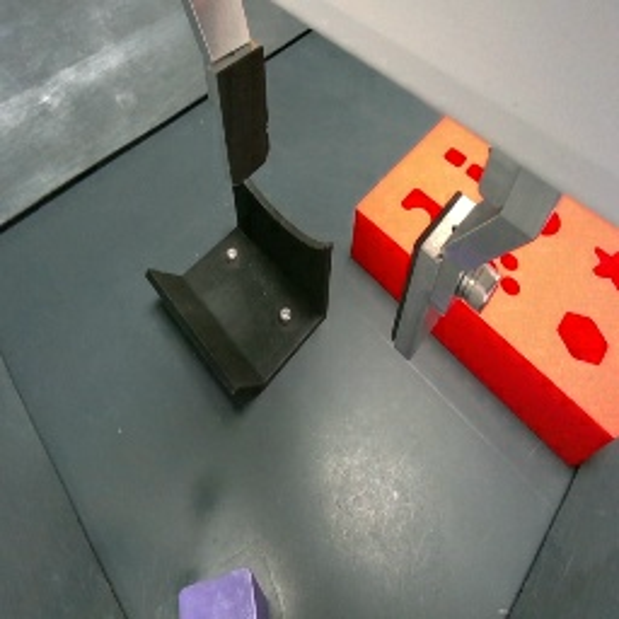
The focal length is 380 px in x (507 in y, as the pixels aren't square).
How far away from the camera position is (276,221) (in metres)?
0.33

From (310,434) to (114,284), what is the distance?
0.716ft

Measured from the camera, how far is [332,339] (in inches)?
13.32

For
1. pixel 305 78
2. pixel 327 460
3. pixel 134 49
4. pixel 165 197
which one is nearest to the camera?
pixel 327 460

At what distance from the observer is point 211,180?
0.43 m

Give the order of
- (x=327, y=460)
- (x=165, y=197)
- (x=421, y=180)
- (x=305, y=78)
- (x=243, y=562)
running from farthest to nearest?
(x=305, y=78) > (x=165, y=197) > (x=421, y=180) > (x=327, y=460) > (x=243, y=562)

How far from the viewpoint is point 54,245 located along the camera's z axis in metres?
0.38

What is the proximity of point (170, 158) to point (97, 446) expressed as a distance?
0.26 meters

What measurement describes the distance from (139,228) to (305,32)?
1.165 feet

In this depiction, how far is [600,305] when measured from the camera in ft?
0.97

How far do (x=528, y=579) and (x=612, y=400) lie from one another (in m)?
0.11

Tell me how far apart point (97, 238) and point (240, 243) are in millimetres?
151

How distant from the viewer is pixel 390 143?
457 mm

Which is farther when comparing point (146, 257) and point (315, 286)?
point (146, 257)

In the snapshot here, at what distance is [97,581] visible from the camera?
24.2 centimetres

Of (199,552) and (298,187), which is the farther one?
(298,187)

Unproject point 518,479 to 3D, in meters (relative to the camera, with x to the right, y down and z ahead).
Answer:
(0.165, 0.098, 0.285)

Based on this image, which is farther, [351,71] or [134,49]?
[351,71]

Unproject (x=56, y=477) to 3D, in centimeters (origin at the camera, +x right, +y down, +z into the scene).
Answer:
(-17.9, 9.2, 27.2)

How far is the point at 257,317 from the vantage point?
0.34m

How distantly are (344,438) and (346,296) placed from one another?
105 mm

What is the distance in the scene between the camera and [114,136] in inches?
17.19

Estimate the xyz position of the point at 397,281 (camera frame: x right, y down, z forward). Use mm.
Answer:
(87, -19, 344)
